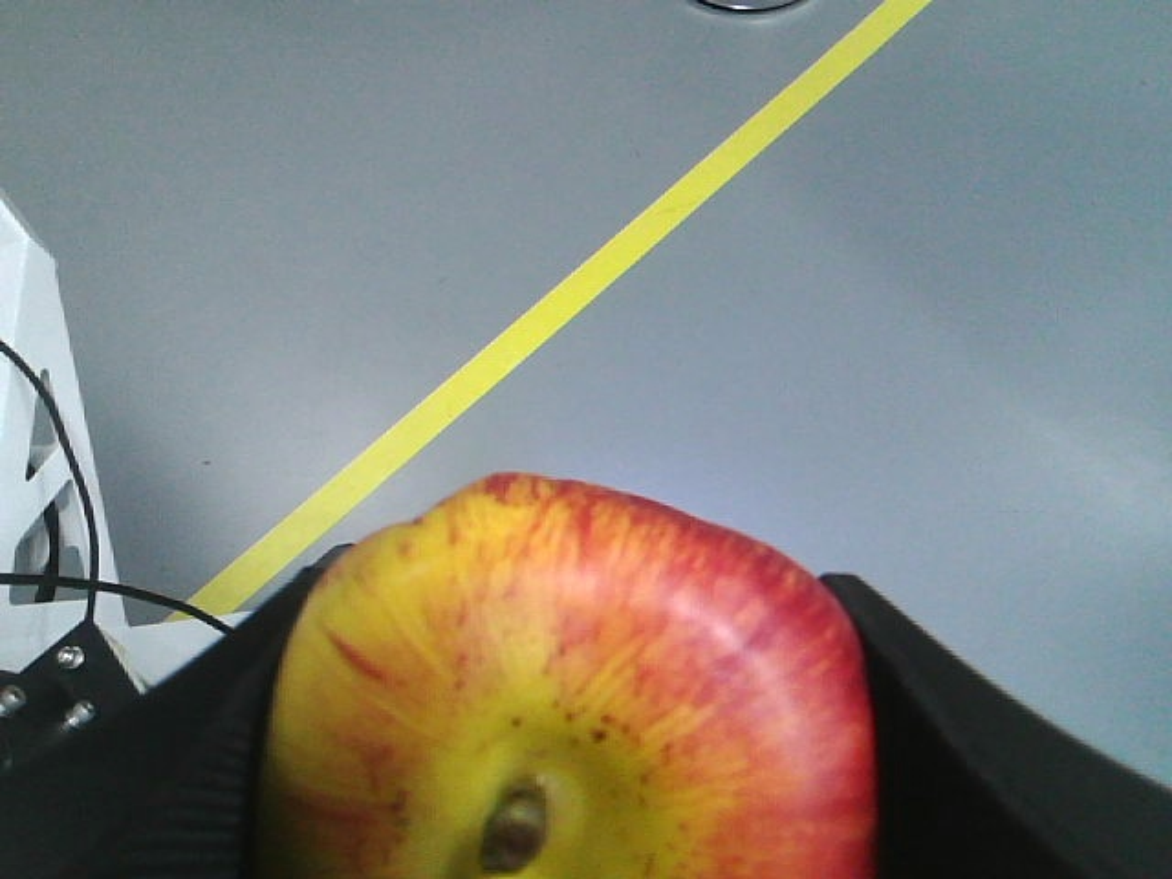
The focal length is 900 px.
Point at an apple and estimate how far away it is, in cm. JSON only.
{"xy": [552, 678], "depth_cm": 9.1}
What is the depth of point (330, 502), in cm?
123.8
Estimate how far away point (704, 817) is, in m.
0.089
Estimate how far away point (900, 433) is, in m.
1.203
